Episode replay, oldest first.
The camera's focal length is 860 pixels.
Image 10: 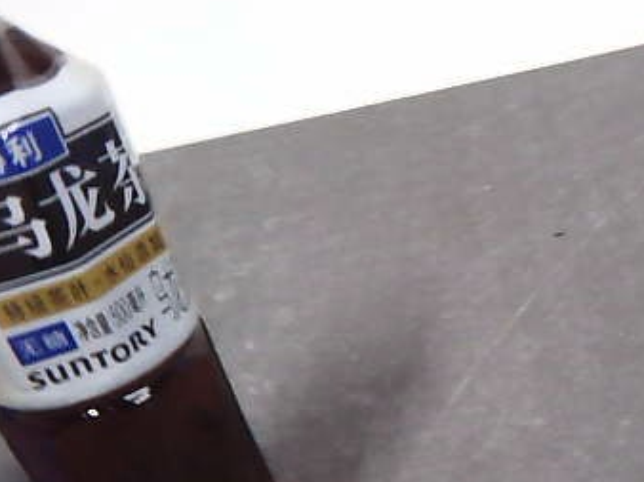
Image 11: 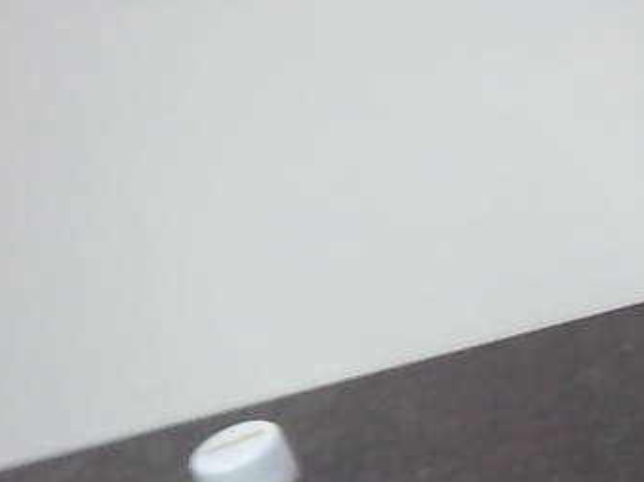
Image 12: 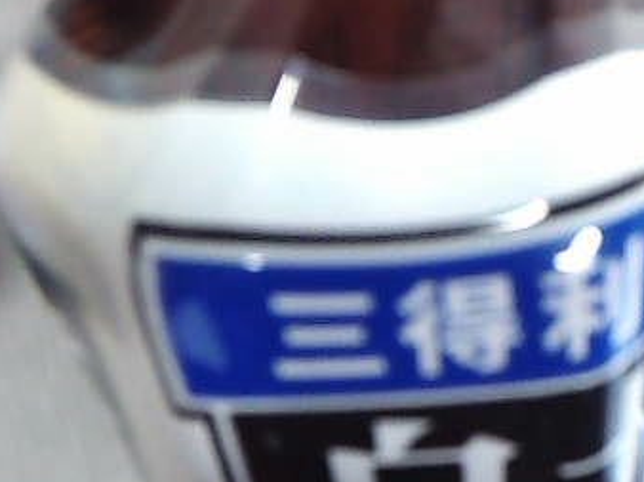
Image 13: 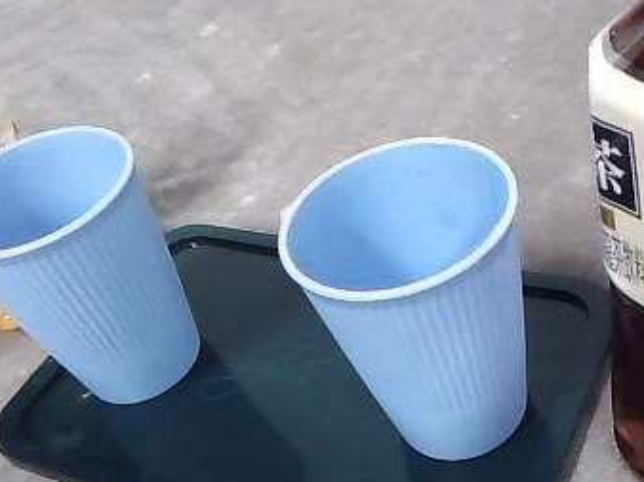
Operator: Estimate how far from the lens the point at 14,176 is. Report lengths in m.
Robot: 0.386 meters
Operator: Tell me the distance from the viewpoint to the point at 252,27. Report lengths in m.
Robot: 0.677 meters
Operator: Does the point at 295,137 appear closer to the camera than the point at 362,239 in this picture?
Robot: no
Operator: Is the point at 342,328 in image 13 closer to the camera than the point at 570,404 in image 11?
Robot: yes
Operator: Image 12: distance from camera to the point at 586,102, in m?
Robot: 0.227 meters
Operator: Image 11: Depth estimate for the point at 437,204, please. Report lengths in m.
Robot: 0.723 meters
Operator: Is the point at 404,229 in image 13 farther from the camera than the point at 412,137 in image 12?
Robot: yes
